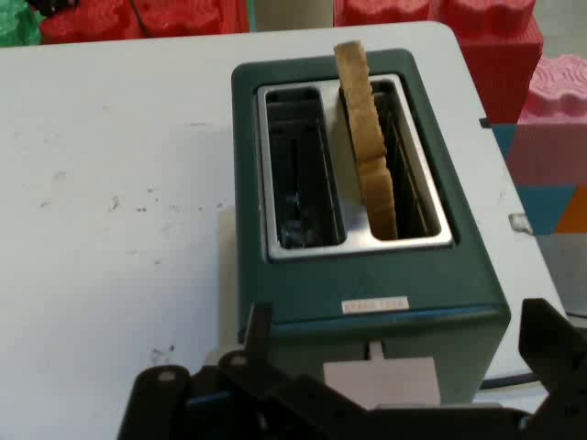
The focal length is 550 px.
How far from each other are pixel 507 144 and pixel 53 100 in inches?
27.77

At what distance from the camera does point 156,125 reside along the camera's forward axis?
0.580 metres

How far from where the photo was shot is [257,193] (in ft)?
0.968

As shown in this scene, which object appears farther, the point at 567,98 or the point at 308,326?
the point at 567,98

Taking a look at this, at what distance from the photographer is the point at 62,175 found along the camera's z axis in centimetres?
53.9

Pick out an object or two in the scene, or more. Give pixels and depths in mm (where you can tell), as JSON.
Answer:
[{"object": "toast", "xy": [367, 156], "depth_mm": 274}, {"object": "toaster", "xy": [477, 283], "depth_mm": 256}, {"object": "lever", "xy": [381, 380]}]

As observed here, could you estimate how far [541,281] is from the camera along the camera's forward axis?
438mm

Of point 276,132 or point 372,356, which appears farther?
point 276,132

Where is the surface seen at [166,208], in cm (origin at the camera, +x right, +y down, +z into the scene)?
(-11.6, -1.0, 50.6)

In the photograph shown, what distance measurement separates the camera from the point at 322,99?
339 mm

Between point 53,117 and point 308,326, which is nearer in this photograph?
point 308,326

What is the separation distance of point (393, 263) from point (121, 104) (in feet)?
1.440

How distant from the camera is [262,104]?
0.343m

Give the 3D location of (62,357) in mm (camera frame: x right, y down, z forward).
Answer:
(-172, 103, 416)

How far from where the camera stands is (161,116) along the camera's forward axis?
588 mm

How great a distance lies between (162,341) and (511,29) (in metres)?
0.655

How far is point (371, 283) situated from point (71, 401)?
25.6 cm

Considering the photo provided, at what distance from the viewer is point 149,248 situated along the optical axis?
0.477 metres
